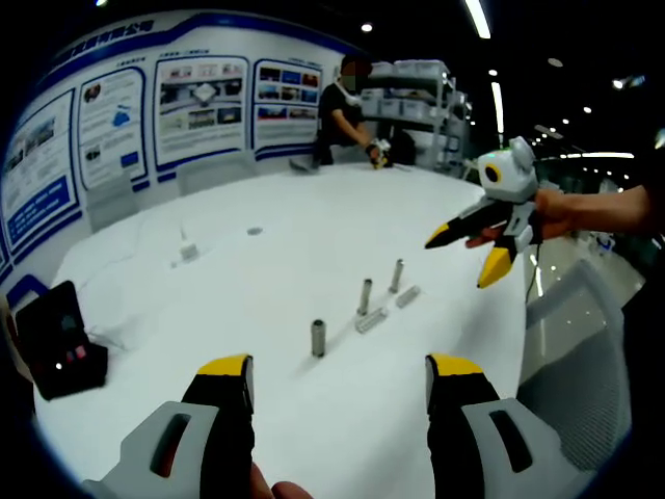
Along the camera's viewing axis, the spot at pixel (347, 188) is 87cm out.
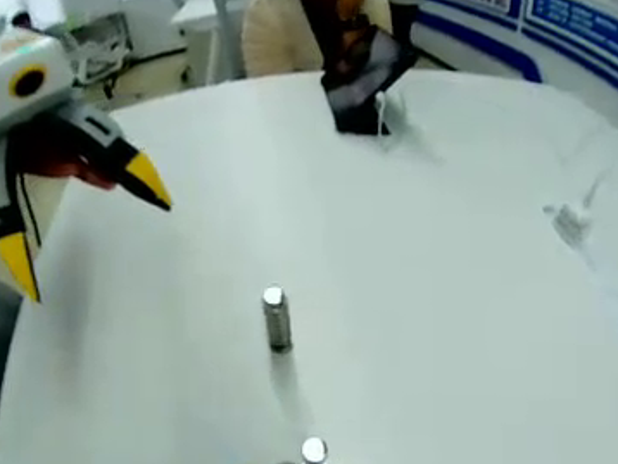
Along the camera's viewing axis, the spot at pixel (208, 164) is 43cm out.
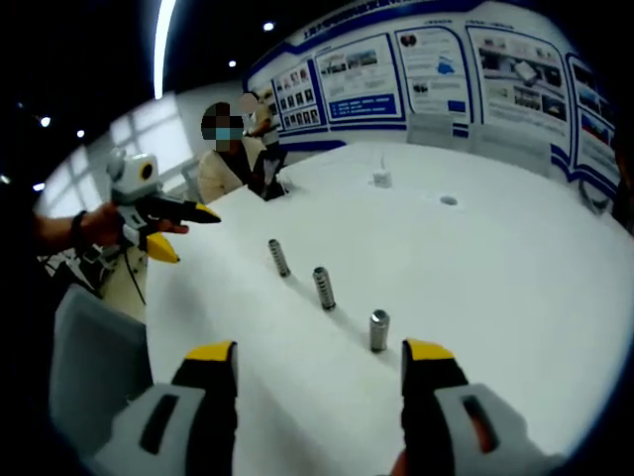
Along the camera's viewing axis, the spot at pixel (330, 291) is 21cm out.
